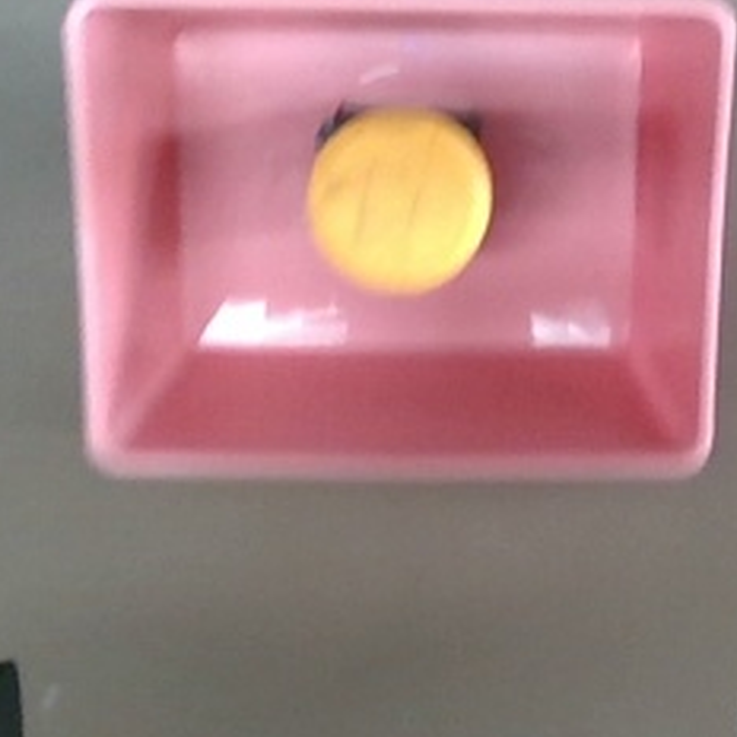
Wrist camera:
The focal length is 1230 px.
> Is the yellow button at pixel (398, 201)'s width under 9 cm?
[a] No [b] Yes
[b]
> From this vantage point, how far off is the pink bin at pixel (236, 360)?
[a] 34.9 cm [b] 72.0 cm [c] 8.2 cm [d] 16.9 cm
[a]
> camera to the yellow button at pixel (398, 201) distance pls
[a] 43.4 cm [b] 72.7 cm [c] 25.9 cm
[c]
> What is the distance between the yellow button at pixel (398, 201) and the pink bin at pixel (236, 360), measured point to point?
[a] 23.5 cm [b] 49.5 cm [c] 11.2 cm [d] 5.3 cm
[c]
